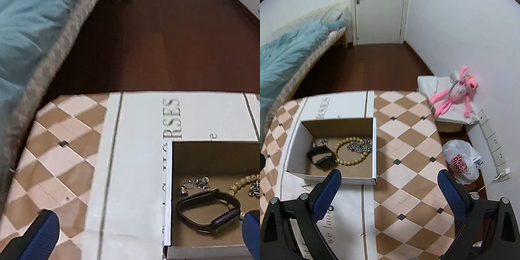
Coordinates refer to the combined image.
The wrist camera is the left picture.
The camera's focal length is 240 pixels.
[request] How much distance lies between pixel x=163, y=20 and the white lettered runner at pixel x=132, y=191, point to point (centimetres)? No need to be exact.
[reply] It's about 164 centimetres.
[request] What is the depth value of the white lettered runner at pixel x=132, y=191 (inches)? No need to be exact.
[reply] 12 inches or so.
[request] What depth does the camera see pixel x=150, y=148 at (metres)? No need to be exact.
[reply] 0.35 metres, roughly.
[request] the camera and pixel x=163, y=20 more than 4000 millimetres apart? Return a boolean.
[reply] false
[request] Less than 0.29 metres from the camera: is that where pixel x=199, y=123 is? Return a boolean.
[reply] false
